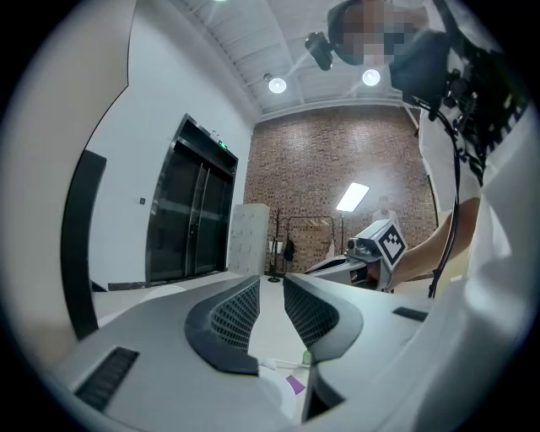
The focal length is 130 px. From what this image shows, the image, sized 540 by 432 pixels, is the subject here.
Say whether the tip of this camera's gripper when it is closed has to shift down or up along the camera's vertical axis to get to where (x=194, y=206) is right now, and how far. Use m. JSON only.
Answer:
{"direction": "up", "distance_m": 0.205}

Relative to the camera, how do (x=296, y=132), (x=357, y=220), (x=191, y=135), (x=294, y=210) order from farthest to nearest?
(x=296, y=132) → (x=294, y=210) → (x=357, y=220) → (x=191, y=135)

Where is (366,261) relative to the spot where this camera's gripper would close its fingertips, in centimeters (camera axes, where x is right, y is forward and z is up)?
(15.1, 6.8, -2.7)

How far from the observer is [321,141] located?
3.32m

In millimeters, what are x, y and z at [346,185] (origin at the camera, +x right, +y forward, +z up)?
(1840, 2862, 697)

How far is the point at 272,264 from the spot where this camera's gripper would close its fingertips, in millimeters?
3013

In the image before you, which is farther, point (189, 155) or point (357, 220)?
point (357, 220)

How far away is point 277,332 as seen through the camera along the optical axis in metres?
1.05

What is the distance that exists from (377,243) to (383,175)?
3.65 m

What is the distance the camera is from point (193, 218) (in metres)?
2.47

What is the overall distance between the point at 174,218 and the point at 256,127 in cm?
435.2

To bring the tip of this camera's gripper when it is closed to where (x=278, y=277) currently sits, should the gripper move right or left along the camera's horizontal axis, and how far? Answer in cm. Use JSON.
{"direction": "right", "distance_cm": 16.4}

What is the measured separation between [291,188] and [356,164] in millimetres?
1854

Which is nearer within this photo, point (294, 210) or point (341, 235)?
point (341, 235)

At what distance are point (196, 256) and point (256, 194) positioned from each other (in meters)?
2.31

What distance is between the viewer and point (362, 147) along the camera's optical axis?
283.8 cm

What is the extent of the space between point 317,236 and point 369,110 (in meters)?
4.49

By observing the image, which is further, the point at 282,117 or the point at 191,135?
the point at 282,117

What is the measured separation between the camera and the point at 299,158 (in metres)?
3.48

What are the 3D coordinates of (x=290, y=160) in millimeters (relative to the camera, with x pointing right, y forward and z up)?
(550, 3568, 1548)

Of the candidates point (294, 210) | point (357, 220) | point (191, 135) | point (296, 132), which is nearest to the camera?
point (191, 135)

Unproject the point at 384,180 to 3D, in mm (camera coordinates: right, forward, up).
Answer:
(2782, 2507, 824)

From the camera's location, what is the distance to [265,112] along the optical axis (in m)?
4.39

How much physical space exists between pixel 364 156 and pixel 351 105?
88.52 inches

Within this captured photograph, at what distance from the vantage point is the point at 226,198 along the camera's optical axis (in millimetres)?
3375

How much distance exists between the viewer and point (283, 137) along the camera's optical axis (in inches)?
151.60

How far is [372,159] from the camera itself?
269.0 centimetres
